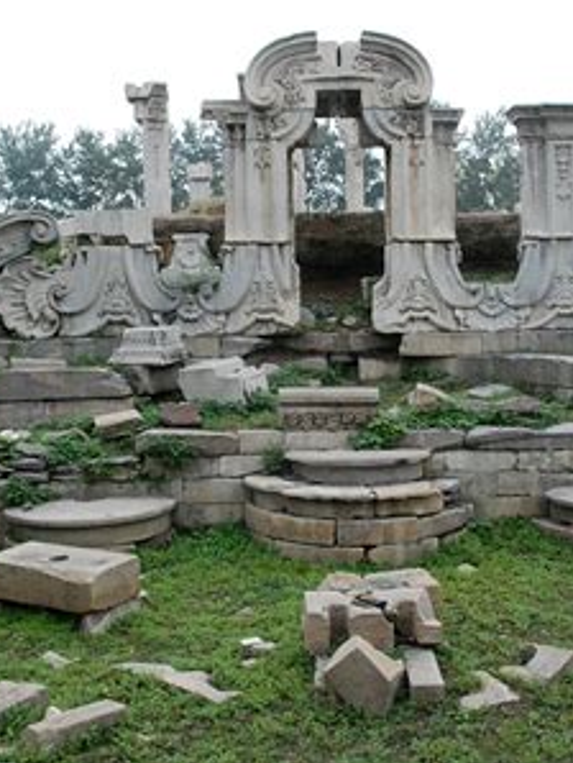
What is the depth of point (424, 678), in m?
4.430
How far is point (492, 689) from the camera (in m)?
4.459
